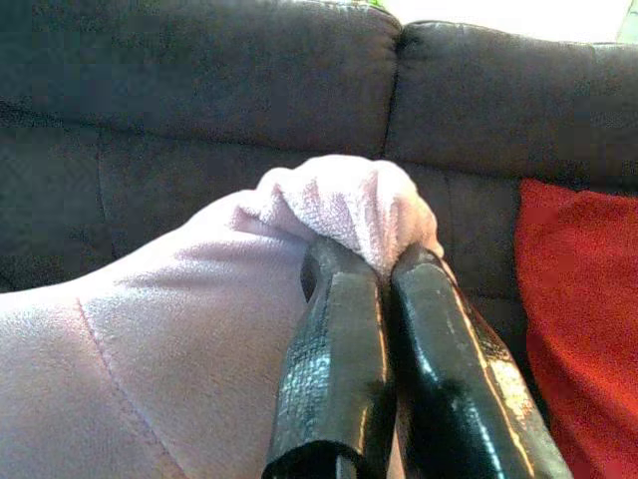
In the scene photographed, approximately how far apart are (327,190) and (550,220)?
57.4 cm

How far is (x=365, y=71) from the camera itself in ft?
1.77

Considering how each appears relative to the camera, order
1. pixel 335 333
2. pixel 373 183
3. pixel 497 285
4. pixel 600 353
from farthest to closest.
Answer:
pixel 497 285 → pixel 600 353 → pixel 373 183 → pixel 335 333

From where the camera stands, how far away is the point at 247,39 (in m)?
0.51

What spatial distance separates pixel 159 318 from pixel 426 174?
1.773ft

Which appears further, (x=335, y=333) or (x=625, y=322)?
(x=625, y=322)

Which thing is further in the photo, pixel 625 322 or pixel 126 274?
pixel 625 322

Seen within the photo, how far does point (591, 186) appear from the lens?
0.61 m

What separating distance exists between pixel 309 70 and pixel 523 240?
15.02 inches

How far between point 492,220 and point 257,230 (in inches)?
21.87

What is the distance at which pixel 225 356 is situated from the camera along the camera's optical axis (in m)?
0.10

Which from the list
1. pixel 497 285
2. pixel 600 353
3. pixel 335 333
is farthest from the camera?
pixel 497 285

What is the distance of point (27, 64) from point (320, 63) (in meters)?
0.36

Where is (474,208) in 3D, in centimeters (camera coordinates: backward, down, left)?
(-59.2, -3.4, -22.9)

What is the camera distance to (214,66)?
50.8cm

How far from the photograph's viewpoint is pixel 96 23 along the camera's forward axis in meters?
0.49

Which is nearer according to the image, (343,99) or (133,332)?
(133,332)

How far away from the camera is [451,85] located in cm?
55.3

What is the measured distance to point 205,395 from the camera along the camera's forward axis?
94mm

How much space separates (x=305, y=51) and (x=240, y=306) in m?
0.48

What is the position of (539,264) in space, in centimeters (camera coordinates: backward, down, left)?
(-55.3, 4.7, -30.6)

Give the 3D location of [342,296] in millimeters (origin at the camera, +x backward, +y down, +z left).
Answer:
(-65, 11, -4)

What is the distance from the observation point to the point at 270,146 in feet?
1.85
